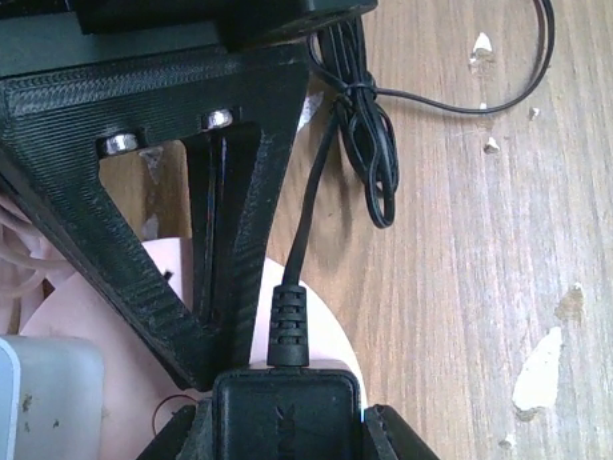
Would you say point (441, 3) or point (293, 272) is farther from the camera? Point (441, 3).
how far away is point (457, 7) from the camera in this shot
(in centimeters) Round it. 20cm.
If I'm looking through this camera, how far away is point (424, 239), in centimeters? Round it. 18cm.
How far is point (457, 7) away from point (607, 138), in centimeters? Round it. 7cm.
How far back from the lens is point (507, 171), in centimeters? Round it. 18cm.
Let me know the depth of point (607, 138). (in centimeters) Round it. 19cm.
